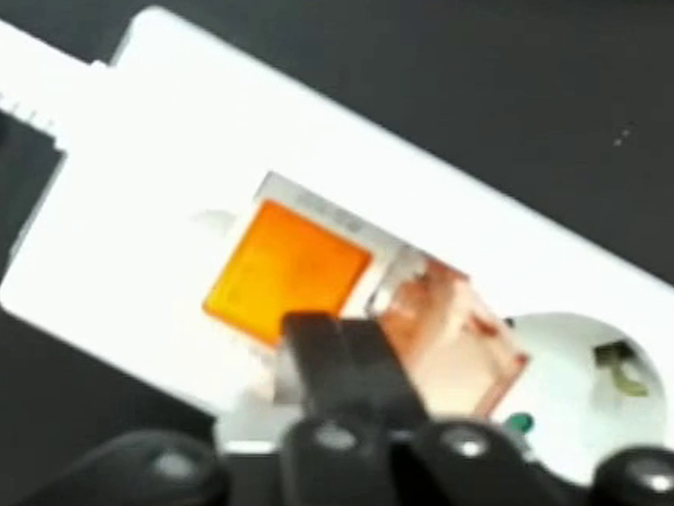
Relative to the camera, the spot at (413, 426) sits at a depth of fourteen centimetres.
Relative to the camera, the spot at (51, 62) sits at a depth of nineteen centimetres.
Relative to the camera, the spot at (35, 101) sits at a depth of nineteen centimetres.
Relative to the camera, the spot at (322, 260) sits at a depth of nineteen centimetres.
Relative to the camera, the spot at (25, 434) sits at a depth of twenty-two centimetres.
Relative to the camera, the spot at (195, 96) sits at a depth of nineteen centimetres.
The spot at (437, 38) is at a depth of twenty-one centimetres.
